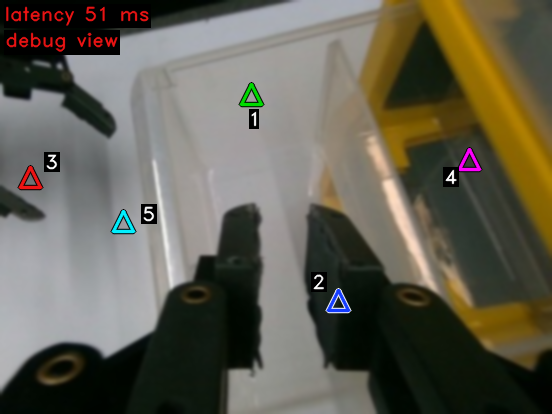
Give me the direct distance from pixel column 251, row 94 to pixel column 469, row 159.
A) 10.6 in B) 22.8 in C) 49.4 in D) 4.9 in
D) 4.9 in
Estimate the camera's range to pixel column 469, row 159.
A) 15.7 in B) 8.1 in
B) 8.1 in
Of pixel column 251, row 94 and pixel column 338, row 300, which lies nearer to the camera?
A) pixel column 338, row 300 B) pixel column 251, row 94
A) pixel column 338, row 300
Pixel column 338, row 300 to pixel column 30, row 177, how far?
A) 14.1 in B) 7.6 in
A) 14.1 in
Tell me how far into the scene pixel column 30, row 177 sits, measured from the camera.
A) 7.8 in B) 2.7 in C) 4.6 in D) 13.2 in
D) 13.2 in
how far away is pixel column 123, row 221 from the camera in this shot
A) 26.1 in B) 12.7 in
B) 12.7 in
